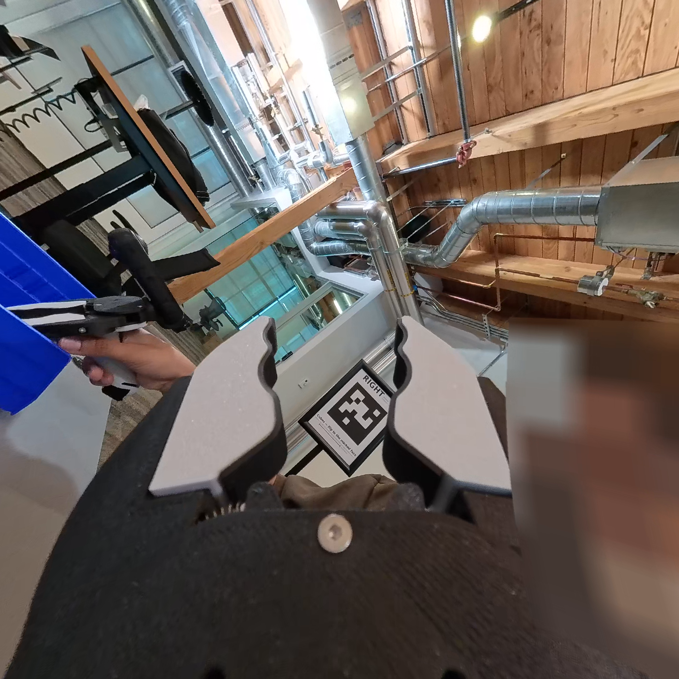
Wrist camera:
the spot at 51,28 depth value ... 4309 mm
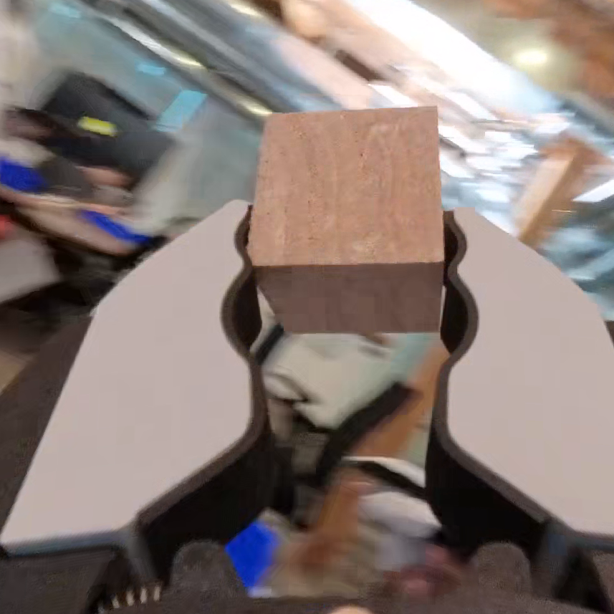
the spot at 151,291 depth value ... 101 mm
